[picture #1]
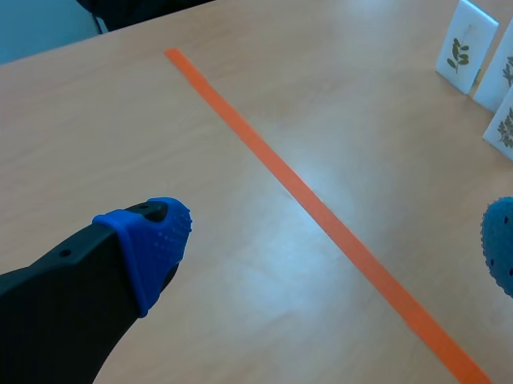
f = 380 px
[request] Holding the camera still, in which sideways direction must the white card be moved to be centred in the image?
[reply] left
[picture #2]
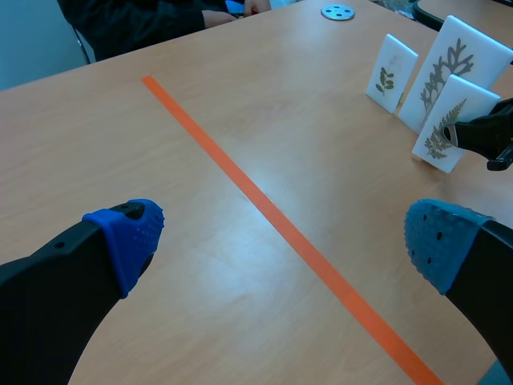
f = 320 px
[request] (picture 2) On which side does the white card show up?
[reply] right
